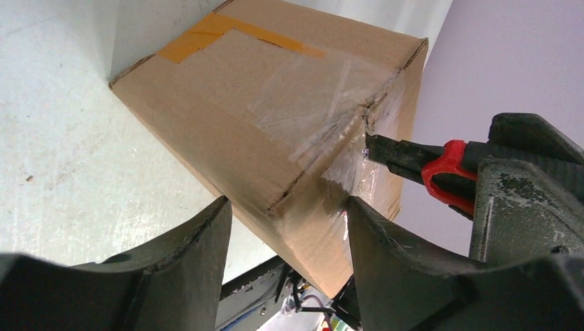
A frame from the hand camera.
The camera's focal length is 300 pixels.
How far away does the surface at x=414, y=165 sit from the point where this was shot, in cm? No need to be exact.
11

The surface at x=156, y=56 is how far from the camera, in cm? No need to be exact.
15

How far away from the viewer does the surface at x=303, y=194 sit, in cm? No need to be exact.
10

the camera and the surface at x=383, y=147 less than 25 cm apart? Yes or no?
yes

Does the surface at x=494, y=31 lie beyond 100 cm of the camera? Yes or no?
no

